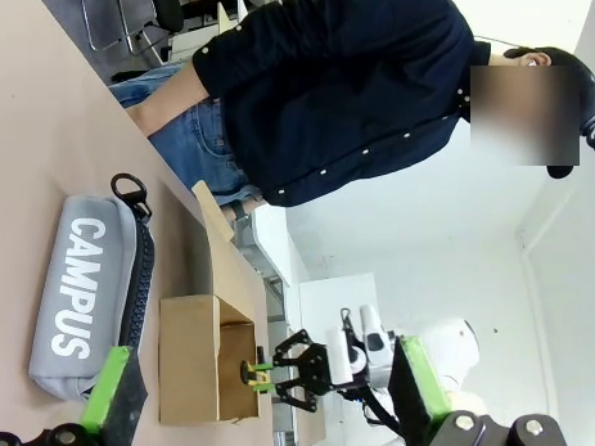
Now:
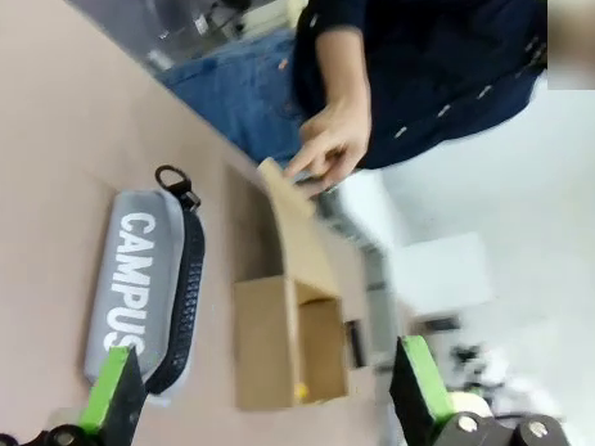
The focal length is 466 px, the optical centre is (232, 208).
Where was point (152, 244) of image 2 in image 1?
[101, 250]
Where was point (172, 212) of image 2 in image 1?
[125, 220]
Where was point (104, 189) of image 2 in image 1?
[55, 192]
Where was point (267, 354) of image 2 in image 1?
[192, 369]
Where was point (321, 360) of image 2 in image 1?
[234, 381]
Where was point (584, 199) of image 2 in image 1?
[481, 250]
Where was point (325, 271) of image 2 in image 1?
[244, 295]
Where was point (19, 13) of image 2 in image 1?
[0, 1]
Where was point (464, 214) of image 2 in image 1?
[362, 255]
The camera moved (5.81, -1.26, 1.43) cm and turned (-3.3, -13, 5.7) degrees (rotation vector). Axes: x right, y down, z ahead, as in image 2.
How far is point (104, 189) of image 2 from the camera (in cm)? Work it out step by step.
In image 1: (55, 192)
Lens distortion: too large to triangulate
Estimated depth ≈ 48.9 cm
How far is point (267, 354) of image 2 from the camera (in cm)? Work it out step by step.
In image 1: (192, 369)
Lens distortion: too large to triangulate
Estimated depth ≈ 61.1 cm
